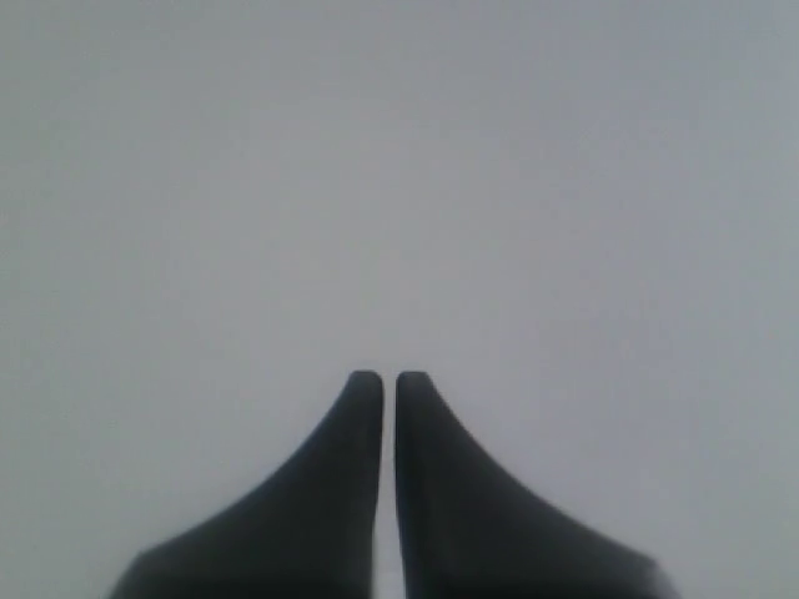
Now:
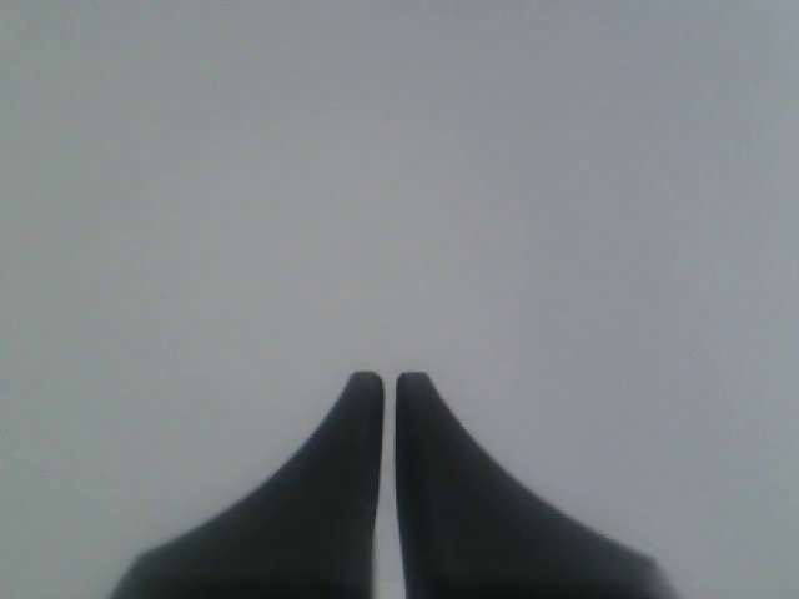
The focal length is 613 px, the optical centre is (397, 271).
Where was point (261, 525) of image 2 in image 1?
on the gripper
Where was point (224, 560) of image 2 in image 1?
on the gripper
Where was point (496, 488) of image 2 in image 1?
on the gripper
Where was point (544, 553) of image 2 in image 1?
on the gripper
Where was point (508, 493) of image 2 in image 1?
on the gripper
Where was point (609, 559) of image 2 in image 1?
on the gripper
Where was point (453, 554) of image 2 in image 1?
on the gripper
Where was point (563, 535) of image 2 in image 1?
on the gripper
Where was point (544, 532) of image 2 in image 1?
on the gripper
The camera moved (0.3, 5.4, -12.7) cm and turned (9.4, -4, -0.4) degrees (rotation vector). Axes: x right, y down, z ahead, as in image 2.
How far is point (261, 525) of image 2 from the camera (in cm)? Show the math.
Same point in image 1: it moves with the camera, so can't triangulate
Depth by eye: about 6.5 cm
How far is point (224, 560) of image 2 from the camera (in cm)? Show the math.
Same point in image 1: it moves with the camera, so can't triangulate
Depth by eye: about 5.5 cm
